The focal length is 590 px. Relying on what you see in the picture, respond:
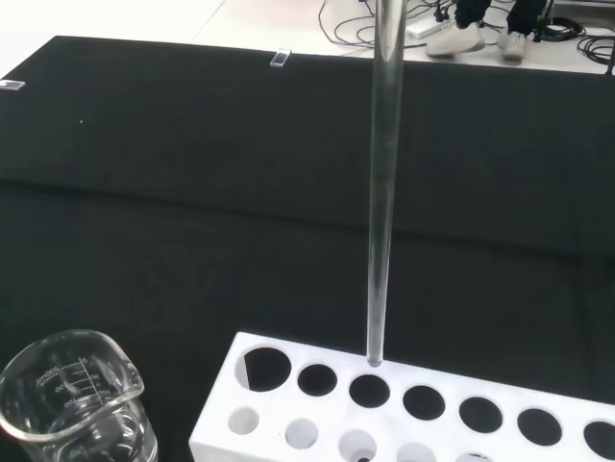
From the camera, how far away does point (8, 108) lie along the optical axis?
2.358ft

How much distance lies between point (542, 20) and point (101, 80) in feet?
7.82

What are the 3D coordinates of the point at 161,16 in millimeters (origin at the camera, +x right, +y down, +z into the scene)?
(-687, -999, 2746)

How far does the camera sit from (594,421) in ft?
0.99

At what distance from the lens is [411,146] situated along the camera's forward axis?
0.63 m

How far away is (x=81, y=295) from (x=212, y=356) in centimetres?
13.3

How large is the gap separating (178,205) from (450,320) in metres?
0.28

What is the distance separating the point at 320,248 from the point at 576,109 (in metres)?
0.37

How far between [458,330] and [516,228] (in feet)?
0.45

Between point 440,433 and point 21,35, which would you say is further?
point 21,35

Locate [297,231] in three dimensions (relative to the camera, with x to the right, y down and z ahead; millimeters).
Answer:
(-12, 0, 539)

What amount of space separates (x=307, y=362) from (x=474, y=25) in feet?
8.05

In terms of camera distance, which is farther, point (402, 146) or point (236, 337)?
point (402, 146)

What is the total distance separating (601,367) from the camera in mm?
424

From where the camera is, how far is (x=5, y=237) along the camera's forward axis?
0.55 meters

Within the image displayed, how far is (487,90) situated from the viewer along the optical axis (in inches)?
28.24

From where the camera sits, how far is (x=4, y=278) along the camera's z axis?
0.51 metres

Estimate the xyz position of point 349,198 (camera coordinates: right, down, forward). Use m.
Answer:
(0.038, -0.033, 0.573)

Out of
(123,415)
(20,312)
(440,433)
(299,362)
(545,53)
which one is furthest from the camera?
(545,53)

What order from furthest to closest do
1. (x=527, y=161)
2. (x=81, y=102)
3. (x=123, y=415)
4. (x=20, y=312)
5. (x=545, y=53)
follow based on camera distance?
(x=545, y=53) → (x=81, y=102) → (x=527, y=161) → (x=20, y=312) → (x=123, y=415)

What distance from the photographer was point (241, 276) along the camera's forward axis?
49.9 cm

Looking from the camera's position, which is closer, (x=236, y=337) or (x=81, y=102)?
(x=236, y=337)

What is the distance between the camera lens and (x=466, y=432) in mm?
295
